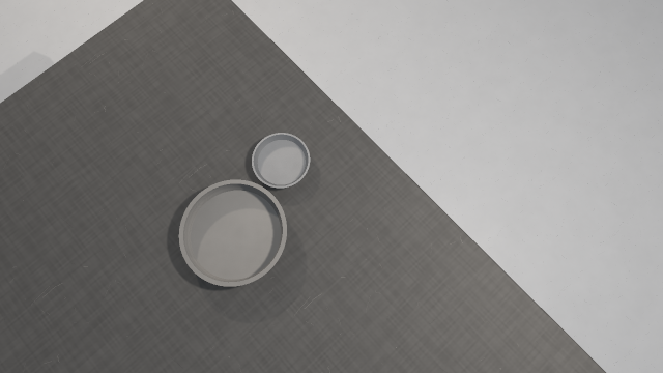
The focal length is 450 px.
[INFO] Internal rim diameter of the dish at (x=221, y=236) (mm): 111 millimetres
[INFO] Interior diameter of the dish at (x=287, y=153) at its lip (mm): 65 millimetres
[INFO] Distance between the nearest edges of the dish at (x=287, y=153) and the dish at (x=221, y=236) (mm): 7 millimetres
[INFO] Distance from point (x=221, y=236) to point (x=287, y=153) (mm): 125 millimetres
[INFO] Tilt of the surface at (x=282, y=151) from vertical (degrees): 90 degrees
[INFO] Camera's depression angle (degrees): 75 degrees
